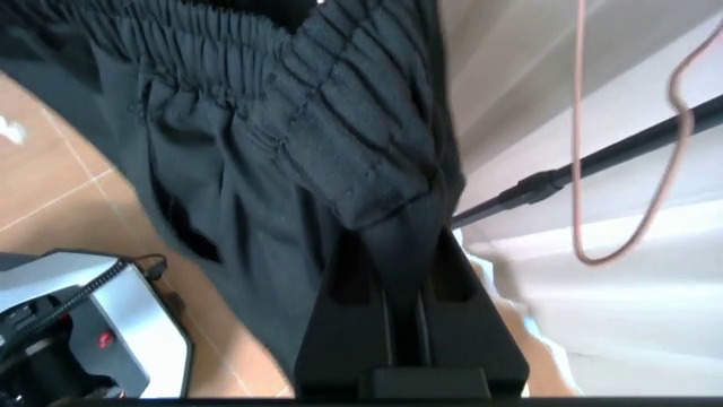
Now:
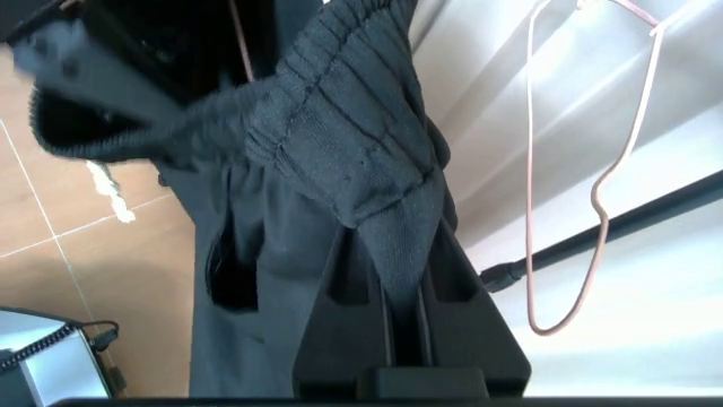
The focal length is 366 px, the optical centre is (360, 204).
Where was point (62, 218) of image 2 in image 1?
[95, 160]
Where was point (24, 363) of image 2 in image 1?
[92, 295]
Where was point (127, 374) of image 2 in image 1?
[185, 297]
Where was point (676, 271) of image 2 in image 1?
out of view
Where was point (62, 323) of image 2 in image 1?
[116, 260]
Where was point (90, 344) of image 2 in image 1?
[145, 275]
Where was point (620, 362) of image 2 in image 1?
[679, 258]
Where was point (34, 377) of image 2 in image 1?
[104, 306]
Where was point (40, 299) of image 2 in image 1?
[95, 237]
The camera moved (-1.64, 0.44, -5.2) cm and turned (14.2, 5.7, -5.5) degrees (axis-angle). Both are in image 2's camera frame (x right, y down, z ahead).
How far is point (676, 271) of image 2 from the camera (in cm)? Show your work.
In image 1: out of view, so can't triangulate
Depth by eye: about 59.7 cm
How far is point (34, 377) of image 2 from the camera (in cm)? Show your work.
In image 1: (104, 306)
Lens distortion: small
Without the rotation = (104, 306) rotated by (-14.2, -5.7, 5.5) degrees = (-2, 394)
Parallax in x = -2 - 34 = -36 px
Pixels from centre = -2 - 360 = -362 px
Depth = (focal length * move right - pixels from centre * move ahead) / parallax = (366 * (-1.64) - (-362) * (-5.2)) / (-36) = (-600.24 - 1882.4) / (-36) = -2482.64 / (-36) = 69.0 cm
